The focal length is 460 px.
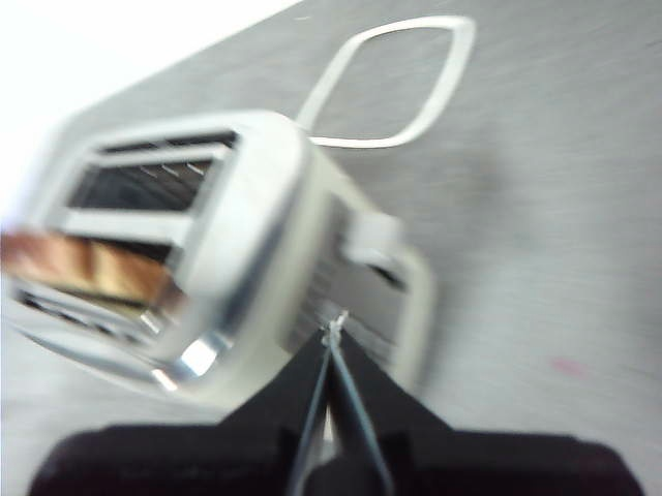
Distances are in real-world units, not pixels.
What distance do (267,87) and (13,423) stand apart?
0.531 meters

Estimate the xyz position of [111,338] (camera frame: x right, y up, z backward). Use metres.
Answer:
(-0.113, -0.045, -0.232)

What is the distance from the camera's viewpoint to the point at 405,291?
0.289 meters

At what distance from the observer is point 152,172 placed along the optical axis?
29.9 cm

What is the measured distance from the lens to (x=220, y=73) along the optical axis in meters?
0.698

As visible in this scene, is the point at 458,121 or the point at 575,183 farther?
the point at 458,121

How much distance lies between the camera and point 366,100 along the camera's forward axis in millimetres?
495

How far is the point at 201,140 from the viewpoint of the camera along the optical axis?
0.269 m

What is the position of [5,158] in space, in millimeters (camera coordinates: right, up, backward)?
(-736, 195, -1030)

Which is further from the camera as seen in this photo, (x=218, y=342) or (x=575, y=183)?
(x=575, y=183)

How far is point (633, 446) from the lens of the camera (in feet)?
0.816

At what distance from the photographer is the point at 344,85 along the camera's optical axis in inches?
20.74

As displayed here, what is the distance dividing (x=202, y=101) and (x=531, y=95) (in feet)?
1.574

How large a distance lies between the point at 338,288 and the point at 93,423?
15.89 inches

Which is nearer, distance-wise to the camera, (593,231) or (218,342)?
(218,342)

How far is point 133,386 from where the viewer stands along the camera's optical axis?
22.3 cm

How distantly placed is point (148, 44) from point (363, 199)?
685mm
